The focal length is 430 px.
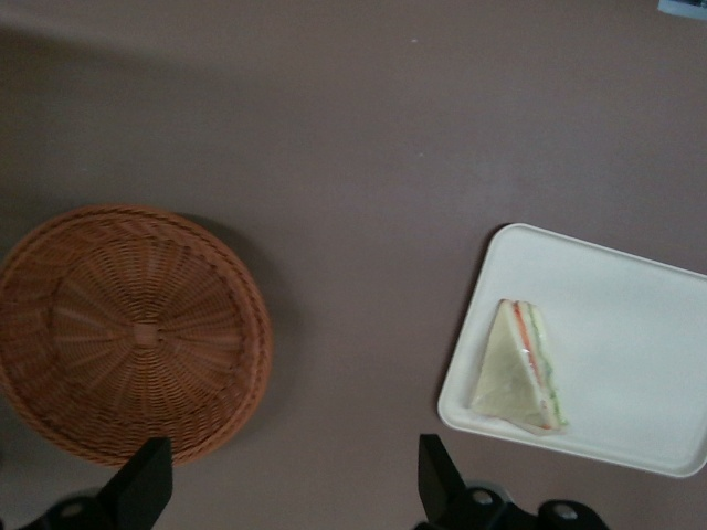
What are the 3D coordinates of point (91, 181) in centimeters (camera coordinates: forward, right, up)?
(46.6, -29.1, 9.7)

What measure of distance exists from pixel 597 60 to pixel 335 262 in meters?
0.371

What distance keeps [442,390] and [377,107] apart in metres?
0.344

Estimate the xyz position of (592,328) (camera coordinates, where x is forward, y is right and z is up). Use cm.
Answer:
(52.8, 29.3, -7.2)

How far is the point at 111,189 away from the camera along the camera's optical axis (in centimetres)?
46.9

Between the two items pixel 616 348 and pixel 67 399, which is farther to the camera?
pixel 616 348

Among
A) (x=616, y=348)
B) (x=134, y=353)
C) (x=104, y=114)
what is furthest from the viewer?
(x=616, y=348)

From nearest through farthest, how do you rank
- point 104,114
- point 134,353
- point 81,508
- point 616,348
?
point 81,508 < point 104,114 < point 134,353 < point 616,348

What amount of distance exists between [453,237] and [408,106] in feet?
0.514

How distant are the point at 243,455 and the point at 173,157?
36.6cm

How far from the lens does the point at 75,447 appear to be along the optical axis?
1.514 feet

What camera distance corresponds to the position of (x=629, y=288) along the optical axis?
52.2 centimetres

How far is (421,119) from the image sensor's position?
0.476 metres

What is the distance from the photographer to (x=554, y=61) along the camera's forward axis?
0.473 meters

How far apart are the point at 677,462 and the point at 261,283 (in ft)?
1.943

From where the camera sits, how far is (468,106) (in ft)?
1.564

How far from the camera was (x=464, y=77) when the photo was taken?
1.546 feet

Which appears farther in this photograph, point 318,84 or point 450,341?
point 450,341

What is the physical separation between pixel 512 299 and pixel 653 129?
25.3 centimetres

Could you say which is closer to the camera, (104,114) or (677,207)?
(104,114)

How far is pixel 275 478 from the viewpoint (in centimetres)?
54.0

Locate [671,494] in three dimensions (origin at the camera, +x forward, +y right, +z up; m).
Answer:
(0.576, 0.424, -0.301)

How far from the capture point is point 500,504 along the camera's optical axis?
3.96 inches
